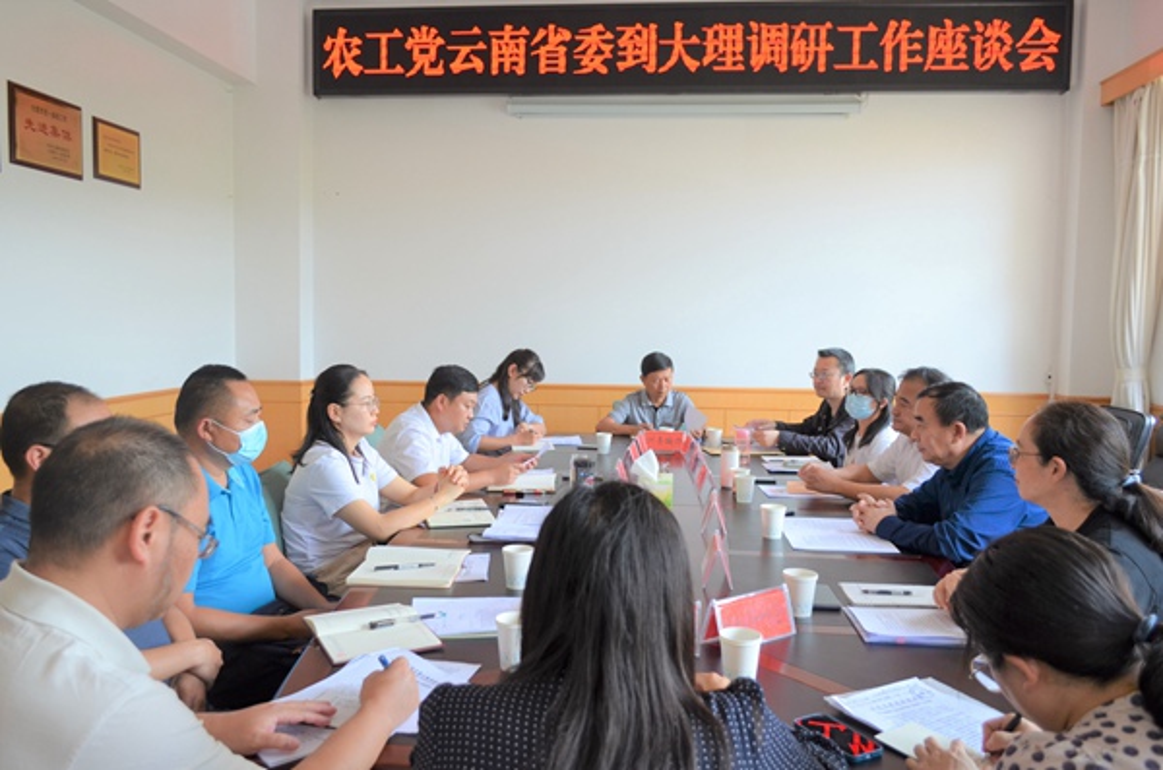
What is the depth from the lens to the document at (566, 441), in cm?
450.2
